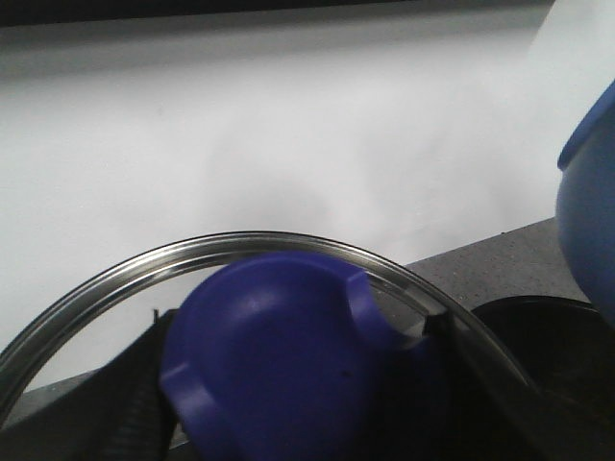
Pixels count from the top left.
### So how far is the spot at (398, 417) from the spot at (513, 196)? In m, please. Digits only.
0.545

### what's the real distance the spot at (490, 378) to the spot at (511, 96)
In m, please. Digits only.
0.467

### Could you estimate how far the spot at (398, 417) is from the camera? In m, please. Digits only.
0.091

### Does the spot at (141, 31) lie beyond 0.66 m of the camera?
No.

